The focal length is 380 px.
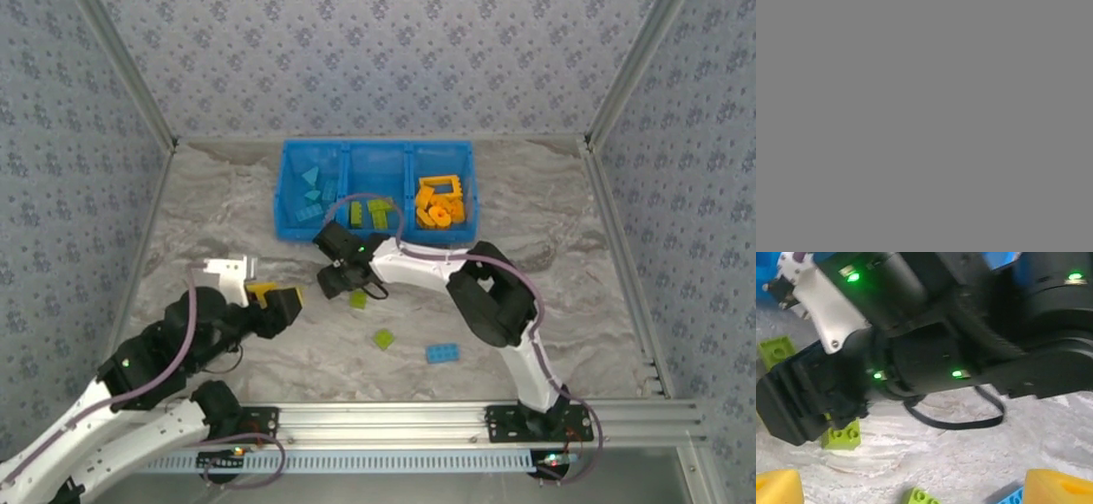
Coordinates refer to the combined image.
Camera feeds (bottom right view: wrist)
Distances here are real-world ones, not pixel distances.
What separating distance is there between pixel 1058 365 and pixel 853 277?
0.108 metres

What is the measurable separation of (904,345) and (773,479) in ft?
0.523

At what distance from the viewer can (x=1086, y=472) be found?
21.35 inches

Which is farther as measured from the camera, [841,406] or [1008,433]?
[1008,433]

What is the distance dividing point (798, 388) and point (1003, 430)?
0.987 ft

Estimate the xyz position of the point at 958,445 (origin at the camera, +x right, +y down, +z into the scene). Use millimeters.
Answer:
(38, 76, 446)

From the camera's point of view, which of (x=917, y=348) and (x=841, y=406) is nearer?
(x=917, y=348)

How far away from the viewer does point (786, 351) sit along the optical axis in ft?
1.220

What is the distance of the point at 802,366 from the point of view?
0.255 meters

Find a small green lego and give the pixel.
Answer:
(842, 434)

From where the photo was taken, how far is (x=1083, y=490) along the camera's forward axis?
8.0cm

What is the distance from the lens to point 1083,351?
17.4cm

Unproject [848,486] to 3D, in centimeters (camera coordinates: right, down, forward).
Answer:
(-7.0, 9.9, 35.5)

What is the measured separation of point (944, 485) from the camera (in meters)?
0.412

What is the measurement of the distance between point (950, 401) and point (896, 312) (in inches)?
11.14

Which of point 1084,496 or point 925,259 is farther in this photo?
point 925,259

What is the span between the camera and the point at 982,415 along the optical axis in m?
0.489

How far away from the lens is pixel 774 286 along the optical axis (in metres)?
0.259
